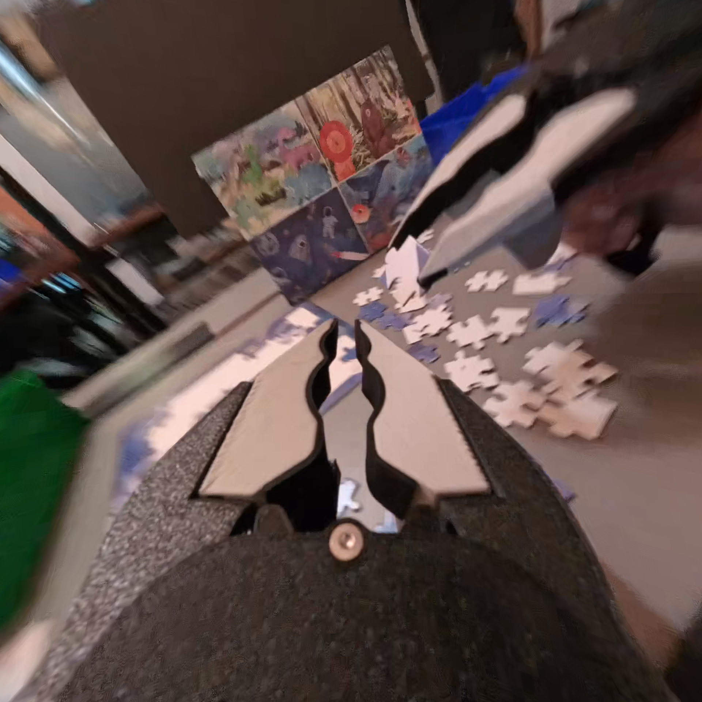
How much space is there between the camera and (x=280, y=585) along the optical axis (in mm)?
46

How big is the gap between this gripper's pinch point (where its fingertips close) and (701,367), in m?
0.21

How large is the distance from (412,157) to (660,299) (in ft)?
1.19

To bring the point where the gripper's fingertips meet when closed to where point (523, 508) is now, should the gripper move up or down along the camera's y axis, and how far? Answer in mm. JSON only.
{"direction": "down", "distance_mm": 47}

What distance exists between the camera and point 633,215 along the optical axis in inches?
6.53

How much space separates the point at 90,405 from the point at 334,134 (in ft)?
1.86

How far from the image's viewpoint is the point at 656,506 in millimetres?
141

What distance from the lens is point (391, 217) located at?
454 mm

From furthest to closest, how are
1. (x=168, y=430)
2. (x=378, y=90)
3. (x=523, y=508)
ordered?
(x=378, y=90), (x=168, y=430), (x=523, y=508)

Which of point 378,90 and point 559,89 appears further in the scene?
point 378,90

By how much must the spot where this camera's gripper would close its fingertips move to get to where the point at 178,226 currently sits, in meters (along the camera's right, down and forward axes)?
(-0.240, -0.159, 0.257)

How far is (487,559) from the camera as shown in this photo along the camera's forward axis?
0.162 feet

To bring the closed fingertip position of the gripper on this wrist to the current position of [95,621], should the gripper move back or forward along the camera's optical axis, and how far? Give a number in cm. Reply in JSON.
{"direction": "back", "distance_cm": 10.7}

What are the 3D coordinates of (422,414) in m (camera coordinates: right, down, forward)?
(0.020, 0.018, 0.083)

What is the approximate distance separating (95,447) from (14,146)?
15.007 ft

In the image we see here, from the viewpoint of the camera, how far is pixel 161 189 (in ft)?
1.30

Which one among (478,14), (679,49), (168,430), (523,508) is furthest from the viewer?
(478,14)

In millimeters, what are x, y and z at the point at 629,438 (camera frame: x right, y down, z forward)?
(155, 49, 164)

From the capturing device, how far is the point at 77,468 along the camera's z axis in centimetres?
36.6

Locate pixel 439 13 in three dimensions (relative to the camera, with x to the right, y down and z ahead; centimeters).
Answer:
(31.3, -119.6, 104.3)

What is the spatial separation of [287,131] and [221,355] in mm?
316

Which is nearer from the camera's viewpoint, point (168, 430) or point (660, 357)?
point (660, 357)

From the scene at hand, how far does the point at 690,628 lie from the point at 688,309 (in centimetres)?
18.8

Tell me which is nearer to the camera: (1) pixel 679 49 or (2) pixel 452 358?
(1) pixel 679 49

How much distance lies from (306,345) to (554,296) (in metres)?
0.24

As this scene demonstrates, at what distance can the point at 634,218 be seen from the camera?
167mm

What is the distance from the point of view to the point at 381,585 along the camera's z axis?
0.152ft
